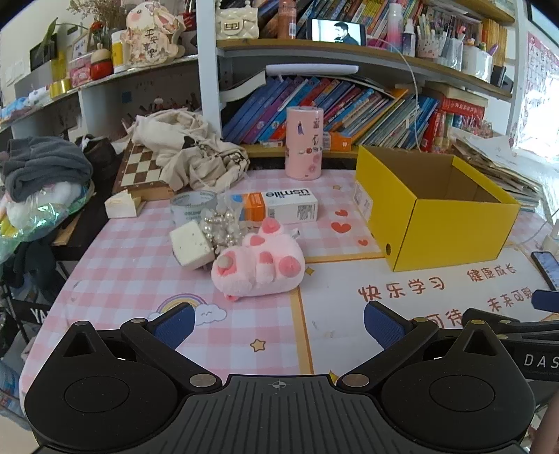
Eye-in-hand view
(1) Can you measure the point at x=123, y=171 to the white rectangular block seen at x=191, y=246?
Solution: 355 mm.
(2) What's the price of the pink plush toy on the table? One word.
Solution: Unknown
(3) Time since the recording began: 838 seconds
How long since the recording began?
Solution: 838 seconds
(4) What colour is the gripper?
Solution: The gripper is black.
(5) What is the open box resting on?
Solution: The open box is on the table with the patterned cloth.
